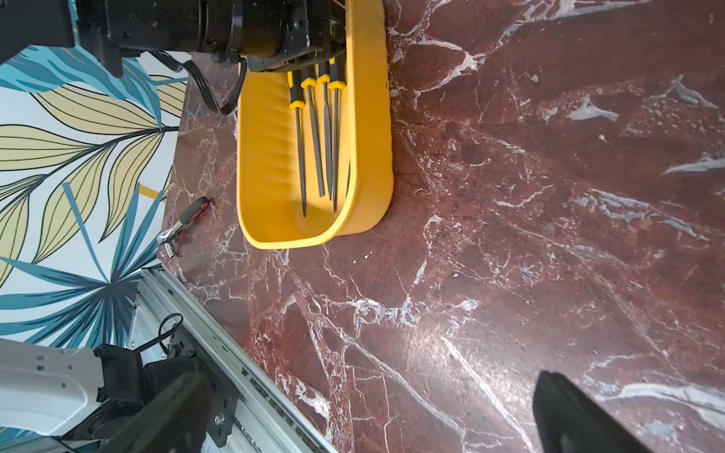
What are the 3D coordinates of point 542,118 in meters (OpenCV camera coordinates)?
(0.120, -0.067, 0.220)

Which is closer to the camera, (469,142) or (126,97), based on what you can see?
(469,142)

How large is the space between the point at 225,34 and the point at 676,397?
0.316 meters

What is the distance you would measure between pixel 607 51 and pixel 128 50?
28.4 centimetres

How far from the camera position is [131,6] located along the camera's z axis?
0.176 metres

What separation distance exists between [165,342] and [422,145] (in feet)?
1.726

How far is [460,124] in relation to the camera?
259 millimetres

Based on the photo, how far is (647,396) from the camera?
0.187 meters

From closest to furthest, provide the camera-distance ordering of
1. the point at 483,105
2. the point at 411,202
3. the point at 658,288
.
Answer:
the point at 658,288 < the point at 483,105 < the point at 411,202

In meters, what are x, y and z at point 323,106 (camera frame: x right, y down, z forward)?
(-0.042, -0.122, 0.362)

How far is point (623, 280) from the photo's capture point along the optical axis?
0.633 feet

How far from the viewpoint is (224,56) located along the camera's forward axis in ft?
0.747

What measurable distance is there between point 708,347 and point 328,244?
0.277 m

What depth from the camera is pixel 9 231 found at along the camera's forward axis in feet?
1.852

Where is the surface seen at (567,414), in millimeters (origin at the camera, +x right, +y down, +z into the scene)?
(48, 41, 84)

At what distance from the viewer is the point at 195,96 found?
23.64 inches

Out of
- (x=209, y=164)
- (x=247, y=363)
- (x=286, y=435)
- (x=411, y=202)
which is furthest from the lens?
(x=209, y=164)

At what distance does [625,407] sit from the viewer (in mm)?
193

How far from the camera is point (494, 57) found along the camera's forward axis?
0.242 meters

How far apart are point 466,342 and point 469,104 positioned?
164mm

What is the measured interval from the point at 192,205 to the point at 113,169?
0.227 metres

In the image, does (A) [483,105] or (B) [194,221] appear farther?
(B) [194,221]

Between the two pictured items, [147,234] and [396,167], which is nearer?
[396,167]
